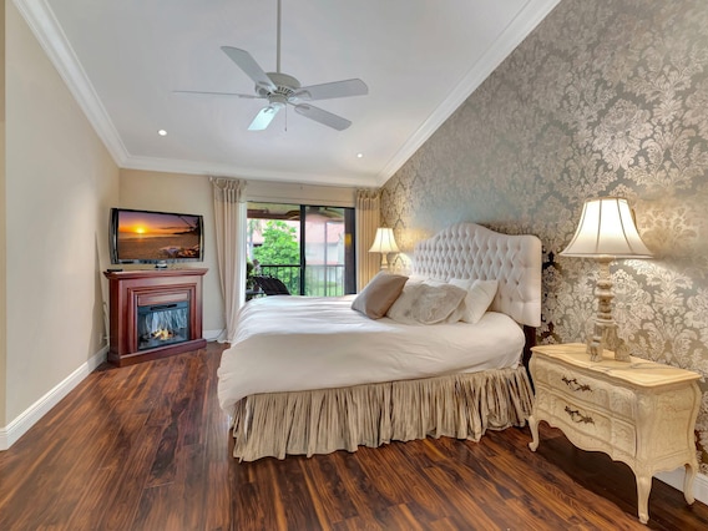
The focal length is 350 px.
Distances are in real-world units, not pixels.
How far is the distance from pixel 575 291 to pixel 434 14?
7.44ft

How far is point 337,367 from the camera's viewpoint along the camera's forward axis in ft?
6.92

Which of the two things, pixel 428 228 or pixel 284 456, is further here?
pixel 428 228

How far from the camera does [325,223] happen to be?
5.68 metres

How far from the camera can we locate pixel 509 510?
1.61 m

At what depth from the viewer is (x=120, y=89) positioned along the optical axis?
3.30 meters

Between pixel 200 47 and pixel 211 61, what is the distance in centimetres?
15

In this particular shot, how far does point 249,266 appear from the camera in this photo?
17.8 feet

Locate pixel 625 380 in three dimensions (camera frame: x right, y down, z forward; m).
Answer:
(1.27, 0.54, 1.57)

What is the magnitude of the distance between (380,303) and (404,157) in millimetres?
2631

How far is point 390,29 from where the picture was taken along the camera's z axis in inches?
105

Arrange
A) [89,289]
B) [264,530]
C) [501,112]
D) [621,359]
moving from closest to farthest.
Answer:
[264,530] → [621,359] → [501,112] → [89,289]

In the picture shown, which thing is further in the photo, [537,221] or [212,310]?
[212,310]

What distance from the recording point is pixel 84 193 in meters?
3.49

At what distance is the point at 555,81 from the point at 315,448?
3.03m

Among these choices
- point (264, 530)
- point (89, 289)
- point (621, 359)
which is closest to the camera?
point (264, 530)

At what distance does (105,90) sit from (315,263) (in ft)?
10.8

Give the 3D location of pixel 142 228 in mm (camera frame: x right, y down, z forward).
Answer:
(-2532, -446, 4280)

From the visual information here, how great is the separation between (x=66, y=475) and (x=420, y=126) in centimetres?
426

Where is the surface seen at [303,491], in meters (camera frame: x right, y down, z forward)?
(-0.25, 1.14, 1.76)

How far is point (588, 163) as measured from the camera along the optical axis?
227 cm

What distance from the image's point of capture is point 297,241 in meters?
5.57

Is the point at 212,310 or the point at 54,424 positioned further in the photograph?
the point at 212,310
